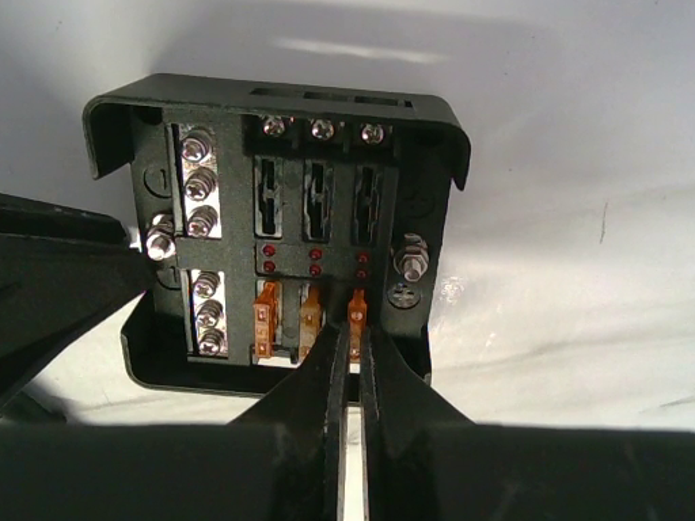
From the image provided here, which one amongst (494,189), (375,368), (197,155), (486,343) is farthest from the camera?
(486,343)

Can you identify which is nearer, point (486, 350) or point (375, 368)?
point (375, 368)

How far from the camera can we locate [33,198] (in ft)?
0.549

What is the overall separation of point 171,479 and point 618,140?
5.93 inches

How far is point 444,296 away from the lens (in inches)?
6.86

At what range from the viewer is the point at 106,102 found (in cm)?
12.5

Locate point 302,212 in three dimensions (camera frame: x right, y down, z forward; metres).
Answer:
(-0.012, -0.013, 0.141)

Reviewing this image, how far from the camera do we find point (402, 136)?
13.4 centimetres

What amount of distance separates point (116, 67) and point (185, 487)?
0.469 feet

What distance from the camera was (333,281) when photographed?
0.491 ft

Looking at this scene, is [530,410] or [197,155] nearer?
[197,155]

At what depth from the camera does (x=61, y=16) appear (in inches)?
5.56

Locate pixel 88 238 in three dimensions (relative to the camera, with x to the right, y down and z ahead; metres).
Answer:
(-0.077, -0.007, 0.161)

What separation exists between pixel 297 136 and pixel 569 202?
8.2 cm

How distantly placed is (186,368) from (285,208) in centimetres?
6.0

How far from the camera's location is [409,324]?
0.523ft

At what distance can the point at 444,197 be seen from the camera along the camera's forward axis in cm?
14.1

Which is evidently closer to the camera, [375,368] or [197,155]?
[375,368]

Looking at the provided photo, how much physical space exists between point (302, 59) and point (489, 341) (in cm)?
10.9

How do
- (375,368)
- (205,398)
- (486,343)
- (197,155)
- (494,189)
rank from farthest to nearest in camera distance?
(205,398)
(486,343)
(494,189)
(197,155)
(375,368)

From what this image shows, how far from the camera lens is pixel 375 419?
80 mm

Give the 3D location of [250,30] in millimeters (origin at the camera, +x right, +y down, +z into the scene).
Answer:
(-25, -60, 140)

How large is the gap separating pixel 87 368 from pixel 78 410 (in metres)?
0.023
